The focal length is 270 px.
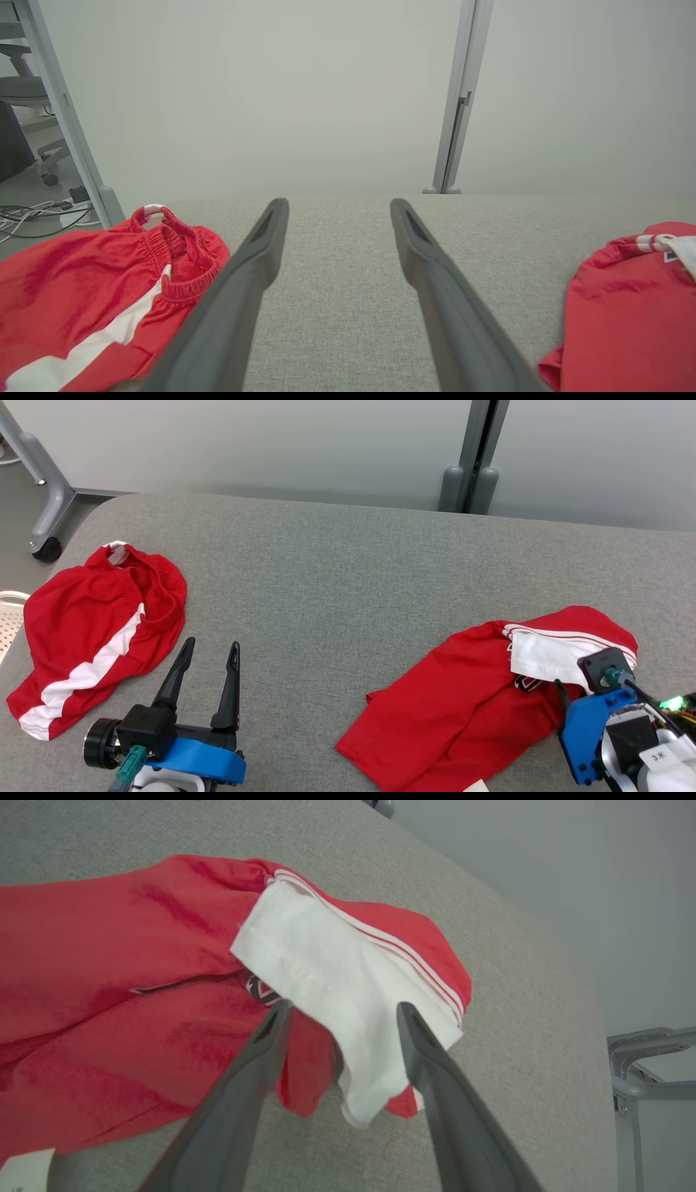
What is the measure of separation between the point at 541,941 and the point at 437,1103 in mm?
368

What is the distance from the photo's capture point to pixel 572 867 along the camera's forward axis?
505mm

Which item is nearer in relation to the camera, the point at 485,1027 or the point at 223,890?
the point at 223,890

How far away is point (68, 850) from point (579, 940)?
85.3 centimetres

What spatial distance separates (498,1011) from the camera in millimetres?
258

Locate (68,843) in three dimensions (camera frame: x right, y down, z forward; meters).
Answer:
(-0.182, -0.097, 0.163)

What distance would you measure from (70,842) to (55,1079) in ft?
0.500

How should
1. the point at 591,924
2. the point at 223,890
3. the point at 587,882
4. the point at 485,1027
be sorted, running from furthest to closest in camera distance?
the point at 591,924, the point at 587,882, the point at 485,1027, the point at 223,890

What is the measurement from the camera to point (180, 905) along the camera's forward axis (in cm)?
14.9

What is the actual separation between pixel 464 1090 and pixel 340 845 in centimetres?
25.2

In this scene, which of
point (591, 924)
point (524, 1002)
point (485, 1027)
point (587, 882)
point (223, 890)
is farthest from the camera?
point (591, 924)

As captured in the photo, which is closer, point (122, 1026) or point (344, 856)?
point (122, 1026)

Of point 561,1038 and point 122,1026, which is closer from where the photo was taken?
point 122,1026

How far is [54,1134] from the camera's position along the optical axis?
119 mm

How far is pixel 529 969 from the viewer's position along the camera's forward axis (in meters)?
0.303

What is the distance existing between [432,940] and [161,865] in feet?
0.596

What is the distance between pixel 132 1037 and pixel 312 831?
0.733ft

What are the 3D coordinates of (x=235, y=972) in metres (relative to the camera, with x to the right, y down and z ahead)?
(-0.066, -0.012, 0.157)

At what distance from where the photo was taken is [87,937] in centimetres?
13.3

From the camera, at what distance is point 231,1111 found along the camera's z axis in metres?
0.064

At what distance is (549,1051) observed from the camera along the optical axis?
0.881 feet

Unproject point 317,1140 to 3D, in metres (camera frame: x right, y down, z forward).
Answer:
(-0.018, 0.091, 0.163)

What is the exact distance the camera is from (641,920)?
520 millimetres
